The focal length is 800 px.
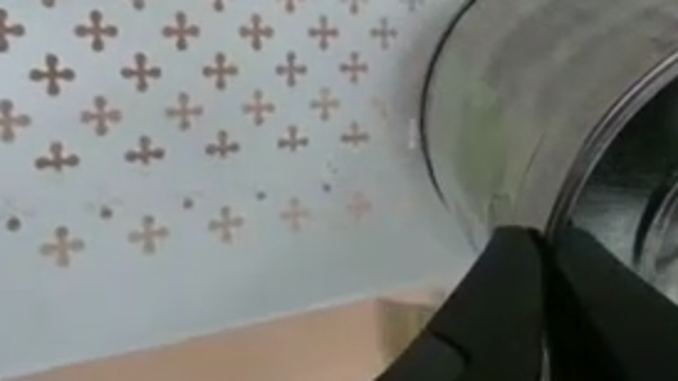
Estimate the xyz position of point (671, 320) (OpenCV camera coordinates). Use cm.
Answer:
(3.2, 1.3, 7.4)

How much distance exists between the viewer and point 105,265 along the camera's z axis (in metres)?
0.172

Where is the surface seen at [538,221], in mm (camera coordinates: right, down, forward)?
(28, 4, 110)

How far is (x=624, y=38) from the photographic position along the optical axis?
11.6 cm

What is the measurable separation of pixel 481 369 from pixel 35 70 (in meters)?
0.122

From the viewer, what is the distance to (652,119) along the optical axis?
115mm

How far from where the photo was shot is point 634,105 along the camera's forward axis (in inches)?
4.07

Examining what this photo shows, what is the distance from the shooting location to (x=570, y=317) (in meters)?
0.083

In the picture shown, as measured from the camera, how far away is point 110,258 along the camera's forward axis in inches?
6.78

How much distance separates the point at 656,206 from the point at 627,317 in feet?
0.164

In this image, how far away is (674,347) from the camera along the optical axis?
0.068 m

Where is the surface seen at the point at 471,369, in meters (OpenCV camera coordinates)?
(0.011, 0.015, 0.067)

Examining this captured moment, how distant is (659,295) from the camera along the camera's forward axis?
7.9 centimetres

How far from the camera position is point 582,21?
13.2cm
